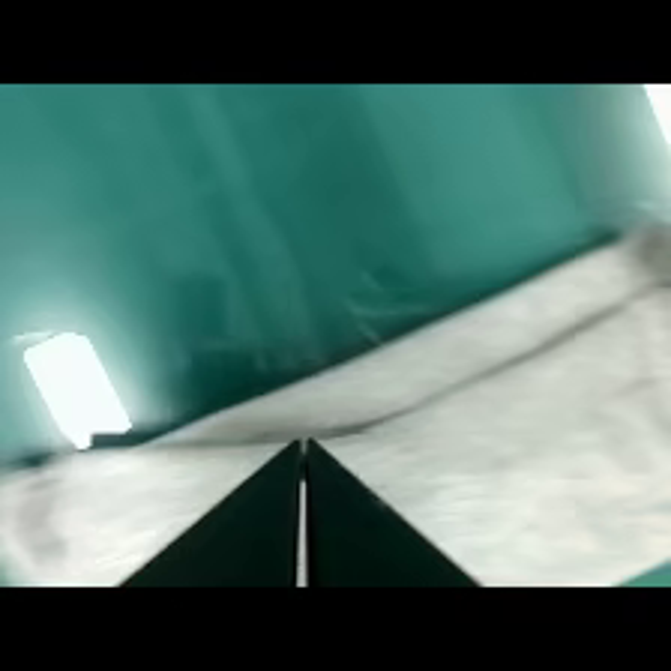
viewer distance to point [331, 253] (centimetres)	27.2
camera range to point [199, 432] (centimetres)	27.3
point [331, 253] ↔ point [178, 151] distance (centimetres)	6.7
point [181, 112] range from camera (centimetres)	26.2
lens-to-point [172, 375] distance (centimetres)	27.1
point [441, 465] to point [172, 375] dist (centimetres)	10.9
